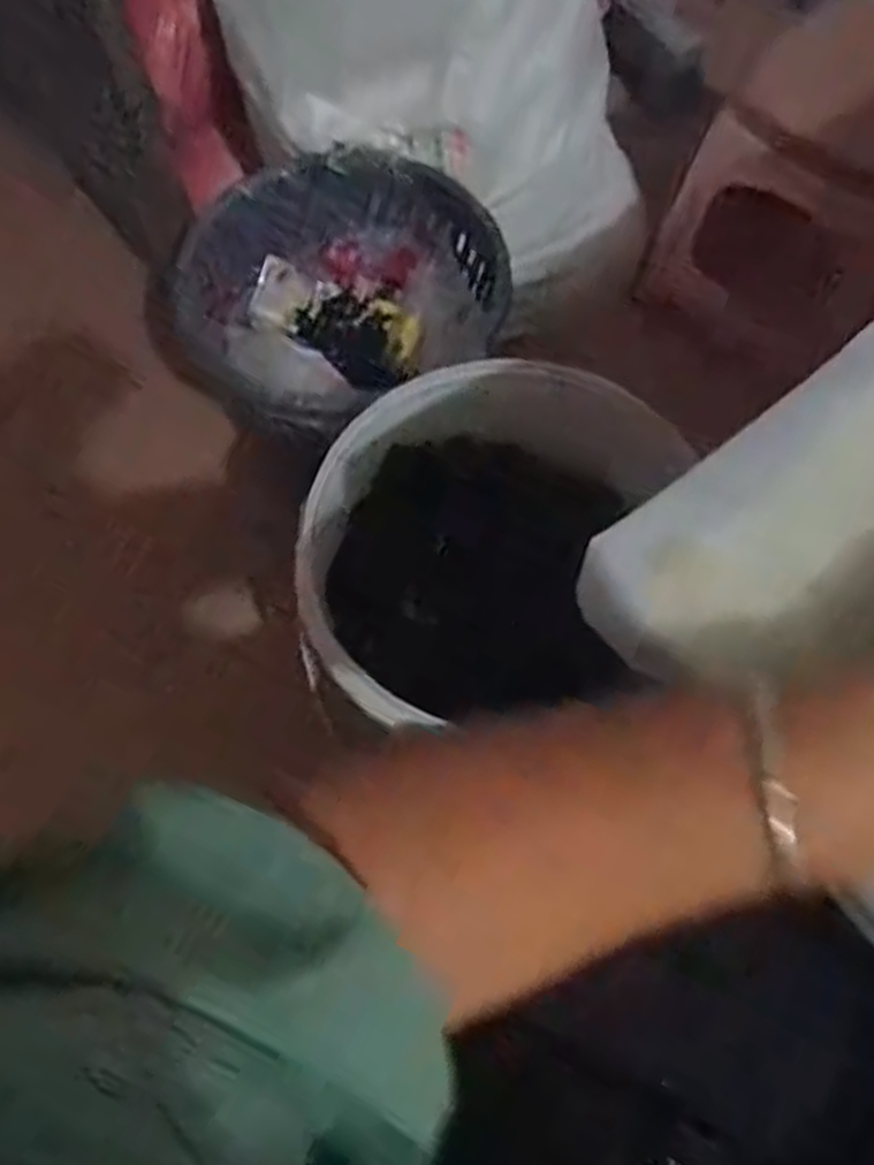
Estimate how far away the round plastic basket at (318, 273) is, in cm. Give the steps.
Opposite edges: (165, 290), (513, 290)
Real size ≈ 32.0 cm
Size in pixels = 513 - 165 = 348 px
Focal length ≈ 900 px
Distance from the camera = focal length × real size / size in pixels = 900 × 32.0 / 348 = 82.8 cm
